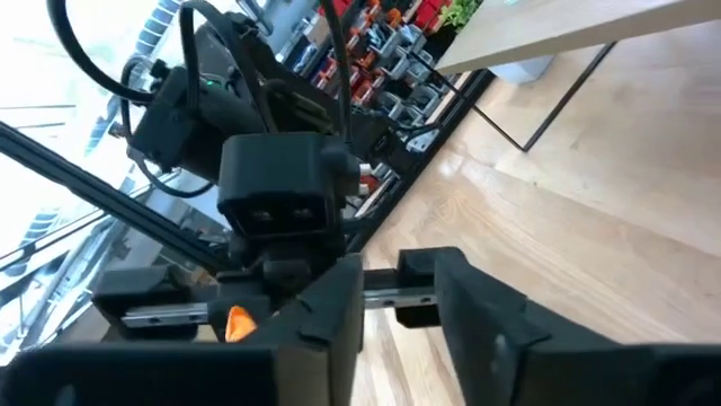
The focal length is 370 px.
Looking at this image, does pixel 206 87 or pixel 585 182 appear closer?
pixel 206 87

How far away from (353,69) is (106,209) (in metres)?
1.849

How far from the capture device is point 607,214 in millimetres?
283

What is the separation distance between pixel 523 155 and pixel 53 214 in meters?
4.953

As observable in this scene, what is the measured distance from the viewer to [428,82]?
2.252m

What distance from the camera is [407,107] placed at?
2312 millimetres

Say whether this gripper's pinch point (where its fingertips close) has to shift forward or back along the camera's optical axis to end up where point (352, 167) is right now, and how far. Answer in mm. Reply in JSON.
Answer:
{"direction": "forward", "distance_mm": 61}

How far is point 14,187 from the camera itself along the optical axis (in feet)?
10.932

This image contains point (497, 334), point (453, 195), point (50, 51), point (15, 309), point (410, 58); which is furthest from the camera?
point (15, 309)

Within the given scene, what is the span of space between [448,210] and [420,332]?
180 millimetres

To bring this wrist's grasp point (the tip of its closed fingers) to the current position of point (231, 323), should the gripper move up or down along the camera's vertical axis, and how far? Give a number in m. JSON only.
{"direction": "down", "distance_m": 0.035}

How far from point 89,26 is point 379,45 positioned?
2.818m

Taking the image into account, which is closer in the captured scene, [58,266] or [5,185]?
[5,185]

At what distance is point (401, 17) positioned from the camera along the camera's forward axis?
2.146m

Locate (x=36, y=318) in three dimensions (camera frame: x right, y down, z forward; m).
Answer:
(-3.988, 1.379, 4.419)

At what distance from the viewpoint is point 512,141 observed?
1.529 ft

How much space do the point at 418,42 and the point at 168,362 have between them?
230.6 centimetres

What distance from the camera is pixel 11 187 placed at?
3.321 meters

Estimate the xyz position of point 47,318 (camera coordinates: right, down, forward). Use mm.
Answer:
(-3919, 1404, 4496)

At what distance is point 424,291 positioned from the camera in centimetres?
19.1

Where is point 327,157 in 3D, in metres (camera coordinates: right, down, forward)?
(-0.016, -0.022, 0.166)

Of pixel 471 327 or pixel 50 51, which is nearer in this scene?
pixel 471 327

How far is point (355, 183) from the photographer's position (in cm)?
17.5

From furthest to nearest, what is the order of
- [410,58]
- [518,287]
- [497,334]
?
[410,58] → [518,287] → [497,334]

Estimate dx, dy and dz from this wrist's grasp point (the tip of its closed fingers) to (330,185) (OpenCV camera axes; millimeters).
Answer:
(-25, -28, 57)

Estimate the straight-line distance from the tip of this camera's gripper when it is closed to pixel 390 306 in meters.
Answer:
0.088

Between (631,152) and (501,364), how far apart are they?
1.029 feet
